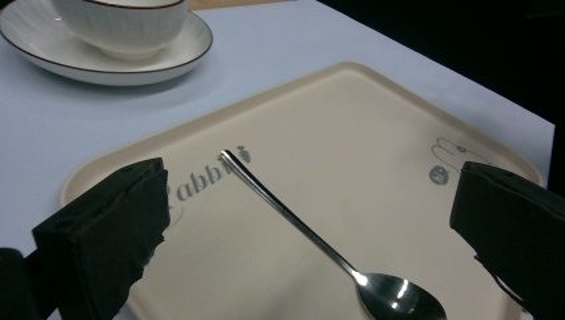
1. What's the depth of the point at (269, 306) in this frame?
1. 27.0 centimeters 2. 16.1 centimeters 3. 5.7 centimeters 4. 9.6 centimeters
2. 16.1 centimeters
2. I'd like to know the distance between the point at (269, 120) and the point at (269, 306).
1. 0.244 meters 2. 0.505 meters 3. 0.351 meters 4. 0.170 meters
4. 0.170 meters
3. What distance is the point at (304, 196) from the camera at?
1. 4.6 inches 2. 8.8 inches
2. 8.8 inches
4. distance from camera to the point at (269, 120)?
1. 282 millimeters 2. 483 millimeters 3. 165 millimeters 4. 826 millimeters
1. 282 millimeters
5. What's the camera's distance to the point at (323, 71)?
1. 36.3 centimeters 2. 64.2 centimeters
1. 36.3 centimeters
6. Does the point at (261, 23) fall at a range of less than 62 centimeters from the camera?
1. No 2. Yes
2. Yes
